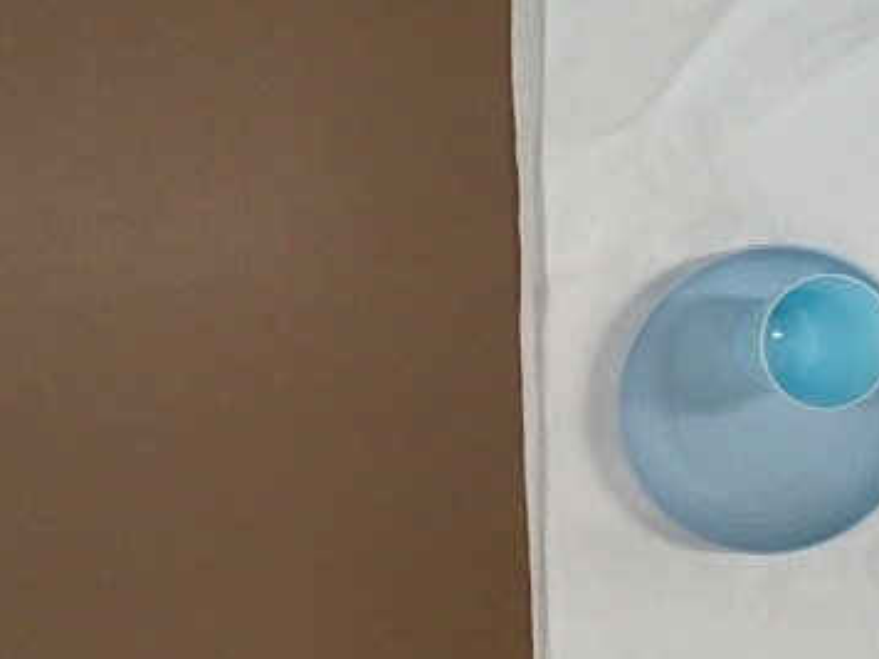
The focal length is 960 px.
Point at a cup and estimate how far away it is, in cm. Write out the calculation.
Position in the image: (828, 339)
Endpoints: (816, 275), (816, 408)
Span in the image = 408 − 275 = 133 px
Real span ≈ 8.0 cm
Distance from the camera = focal length × real span / span in the image = 960 × 8.0 / 133 = 57.7 cm
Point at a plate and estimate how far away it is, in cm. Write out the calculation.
Position in the image: (722, 447)
Endpoints: (770, 248), (770, 551)
Span in the image = 551 − 248 = 303 px
Real span ≈ 19.8 cm
Distance from the camera = focal length × real span / span in the image = 960 × 19.8 / 303 = 62.7 cm
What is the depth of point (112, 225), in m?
0.626
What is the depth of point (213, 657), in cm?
66.4
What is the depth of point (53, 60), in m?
0.611
